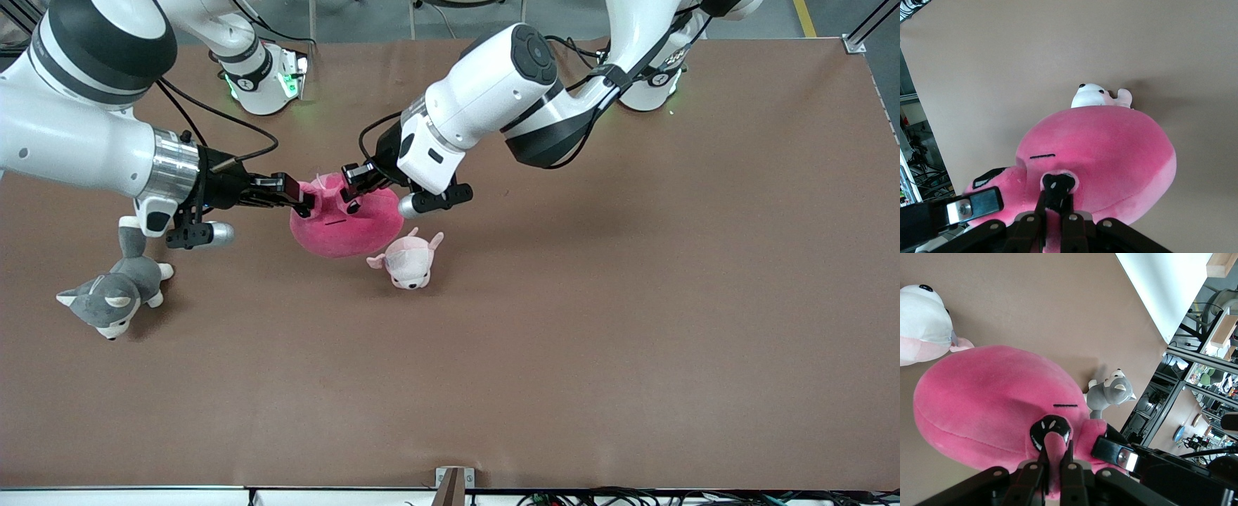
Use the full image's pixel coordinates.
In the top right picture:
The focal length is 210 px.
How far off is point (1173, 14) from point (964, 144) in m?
1.124

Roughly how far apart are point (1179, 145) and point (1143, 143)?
1.053ft

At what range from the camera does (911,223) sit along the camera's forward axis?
0.522 feet

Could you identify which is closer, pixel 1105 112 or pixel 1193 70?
pixel 1105 112

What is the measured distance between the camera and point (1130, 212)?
20.6 cm

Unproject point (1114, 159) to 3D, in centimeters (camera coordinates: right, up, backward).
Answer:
(4.5, -3.3, -20.6)

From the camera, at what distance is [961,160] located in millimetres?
1222

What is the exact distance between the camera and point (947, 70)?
982mm

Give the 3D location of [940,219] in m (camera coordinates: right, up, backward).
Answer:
(-0.111, -0.079, -0.173)

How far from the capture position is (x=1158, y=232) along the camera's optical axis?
1.957ft

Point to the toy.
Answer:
(1106,153)

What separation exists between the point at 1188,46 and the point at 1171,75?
65mm

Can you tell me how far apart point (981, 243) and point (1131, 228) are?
2.95 inches

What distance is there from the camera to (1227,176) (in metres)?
0.448

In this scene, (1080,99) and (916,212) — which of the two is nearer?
(916,212)

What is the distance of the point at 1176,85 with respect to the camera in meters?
0.447

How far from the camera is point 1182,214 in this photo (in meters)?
0.536

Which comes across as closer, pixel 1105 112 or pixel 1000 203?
pixel 1000 203
